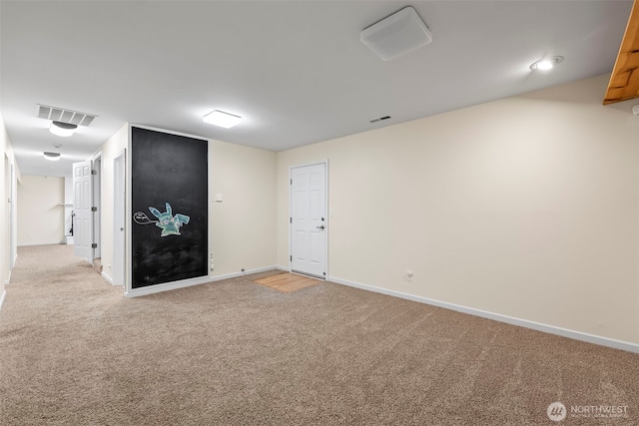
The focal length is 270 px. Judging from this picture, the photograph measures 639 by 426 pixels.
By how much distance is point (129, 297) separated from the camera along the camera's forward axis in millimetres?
3916

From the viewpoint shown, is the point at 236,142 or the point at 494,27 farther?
the point at 236,142

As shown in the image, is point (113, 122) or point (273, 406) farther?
point (113, 122)

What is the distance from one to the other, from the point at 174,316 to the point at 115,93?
259 centimetres

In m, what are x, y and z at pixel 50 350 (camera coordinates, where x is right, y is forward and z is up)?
(-2.42, 2.45, -1.24)

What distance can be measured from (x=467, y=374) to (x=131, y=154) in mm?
4789

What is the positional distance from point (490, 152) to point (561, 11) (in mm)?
1643

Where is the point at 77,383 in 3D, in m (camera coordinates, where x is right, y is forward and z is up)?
(-1.77, 1.99, -1.25)

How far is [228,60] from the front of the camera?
2.32 metres

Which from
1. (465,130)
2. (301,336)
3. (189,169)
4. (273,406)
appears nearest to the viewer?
(273,406)

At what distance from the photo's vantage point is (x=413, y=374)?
6.94ft

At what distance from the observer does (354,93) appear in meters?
3.01

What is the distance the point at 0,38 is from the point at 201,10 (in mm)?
1580

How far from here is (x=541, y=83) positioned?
9.05ft

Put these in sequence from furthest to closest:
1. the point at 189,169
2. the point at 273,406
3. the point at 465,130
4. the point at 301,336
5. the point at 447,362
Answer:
the point at 189,169 > the point at 465,130 > the point at 301,336 > the point at 447,362 > the point at 273,406

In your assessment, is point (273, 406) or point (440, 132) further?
point (440, 132)

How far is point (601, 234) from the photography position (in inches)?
103

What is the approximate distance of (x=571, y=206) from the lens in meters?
2.75

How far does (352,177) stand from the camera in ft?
15.2

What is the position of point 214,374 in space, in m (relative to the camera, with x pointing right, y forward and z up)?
(-0.82, 2.11, -1.26)

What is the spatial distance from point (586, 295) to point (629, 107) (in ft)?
5.91

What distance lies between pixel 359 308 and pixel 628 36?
328 cm

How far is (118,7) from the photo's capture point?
170 cm
